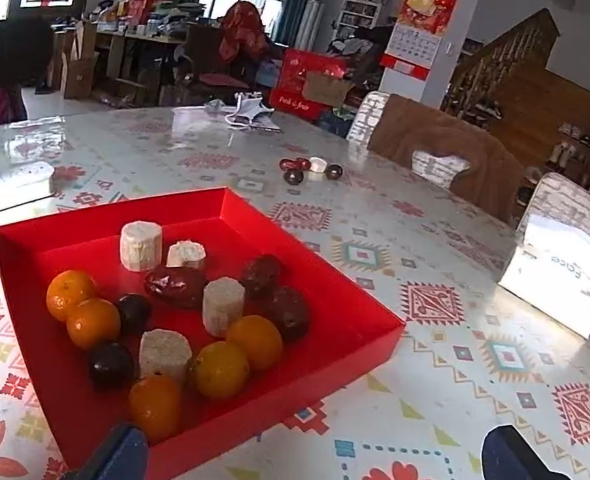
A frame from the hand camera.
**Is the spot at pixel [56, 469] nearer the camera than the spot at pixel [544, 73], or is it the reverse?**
The spot at pixel [56, 469].

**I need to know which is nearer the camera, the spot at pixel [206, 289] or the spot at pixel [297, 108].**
The spot at pixel [206, 289], it seems.

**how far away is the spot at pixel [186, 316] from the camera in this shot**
28.3 centimetres from the camera.

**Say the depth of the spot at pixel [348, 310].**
Its depth is about 31.8 centimetres.

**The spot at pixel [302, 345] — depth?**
Depth: 28.8 centimetres.

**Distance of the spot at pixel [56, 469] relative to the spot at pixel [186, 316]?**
Straight line: 14.2 centimetres.

